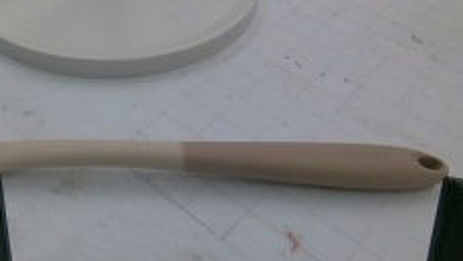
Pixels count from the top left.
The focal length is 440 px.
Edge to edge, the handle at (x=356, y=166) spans 2.0 cm.
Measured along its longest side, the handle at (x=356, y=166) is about 12.9 cm.
